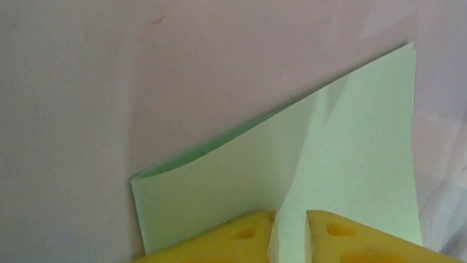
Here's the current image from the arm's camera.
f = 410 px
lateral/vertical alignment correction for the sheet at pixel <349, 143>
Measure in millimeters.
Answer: Right by 17 mm and up by 6 mm.
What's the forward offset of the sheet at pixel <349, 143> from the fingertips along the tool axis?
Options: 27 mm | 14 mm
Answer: 27 mm
